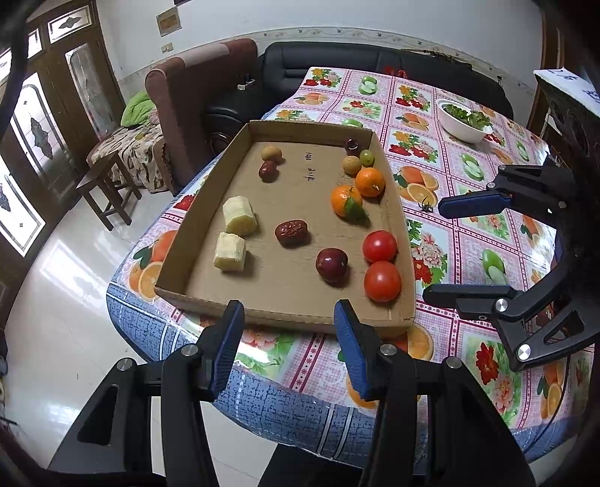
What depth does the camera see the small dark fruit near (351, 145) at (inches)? About 12.4 in
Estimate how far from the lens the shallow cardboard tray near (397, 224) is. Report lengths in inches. About 8.2 in
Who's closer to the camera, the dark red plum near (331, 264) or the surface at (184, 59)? The dark red plum near (331, 264)
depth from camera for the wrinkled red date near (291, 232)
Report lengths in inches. About 8.4 in
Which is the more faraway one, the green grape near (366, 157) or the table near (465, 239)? The green grape
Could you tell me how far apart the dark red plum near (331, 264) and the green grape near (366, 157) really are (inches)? About 7.6 in
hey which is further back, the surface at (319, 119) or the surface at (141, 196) The surface at (141, 196)
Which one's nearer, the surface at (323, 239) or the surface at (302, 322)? The surface at (302, 322)
